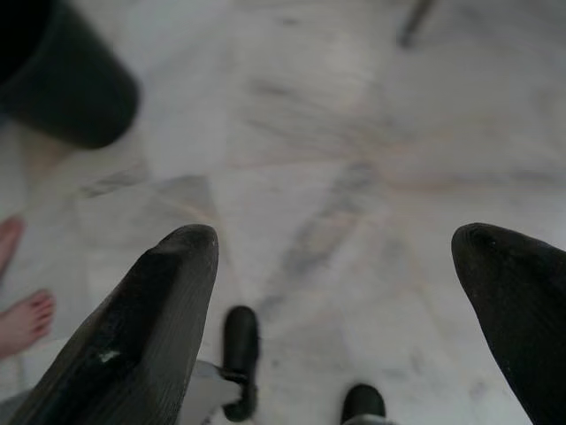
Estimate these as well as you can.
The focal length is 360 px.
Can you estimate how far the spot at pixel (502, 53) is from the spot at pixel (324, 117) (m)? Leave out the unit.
0.463

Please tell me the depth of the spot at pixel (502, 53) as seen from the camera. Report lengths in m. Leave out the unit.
0.842

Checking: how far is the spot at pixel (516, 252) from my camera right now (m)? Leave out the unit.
0.075

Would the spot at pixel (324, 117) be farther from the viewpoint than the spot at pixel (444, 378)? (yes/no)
yes

